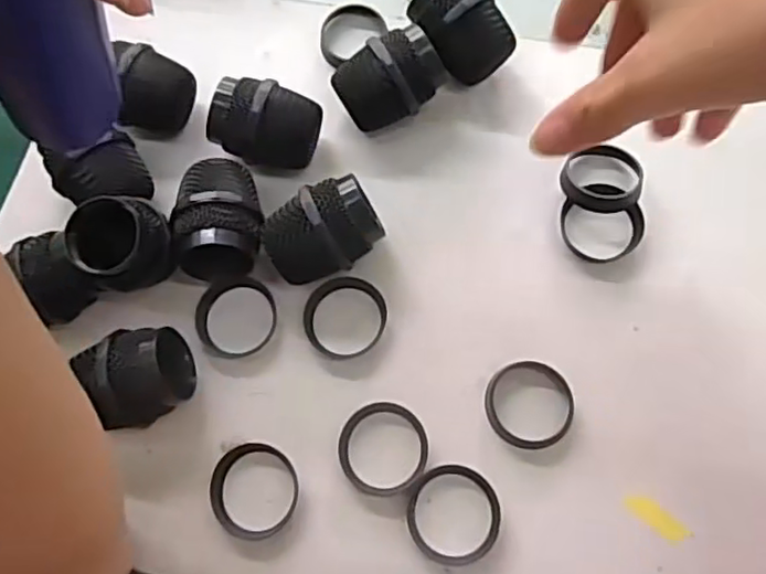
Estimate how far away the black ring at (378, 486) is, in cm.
34.3
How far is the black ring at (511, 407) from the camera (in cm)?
34.6
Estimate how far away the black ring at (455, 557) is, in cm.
33.1
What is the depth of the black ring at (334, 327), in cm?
36.7
